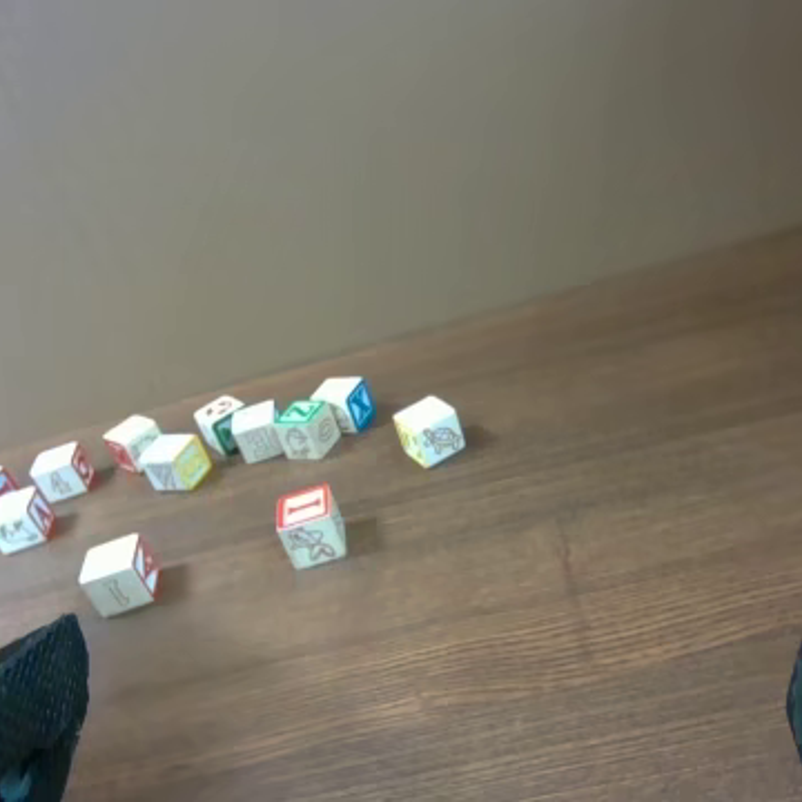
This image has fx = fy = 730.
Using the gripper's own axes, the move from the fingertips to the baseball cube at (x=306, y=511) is 0.07 m left, 0.15 m down and 0.26 m forward.
